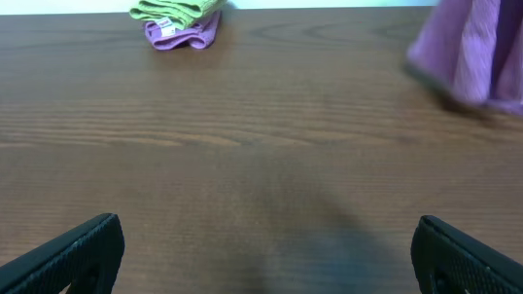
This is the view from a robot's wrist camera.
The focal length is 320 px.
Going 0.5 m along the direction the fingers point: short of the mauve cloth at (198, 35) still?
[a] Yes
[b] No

[b]

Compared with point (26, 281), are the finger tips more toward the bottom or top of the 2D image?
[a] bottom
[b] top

[b]

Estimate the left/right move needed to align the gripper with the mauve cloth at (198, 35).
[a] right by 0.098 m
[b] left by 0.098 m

[b]

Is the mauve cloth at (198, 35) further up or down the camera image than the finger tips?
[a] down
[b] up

[b]

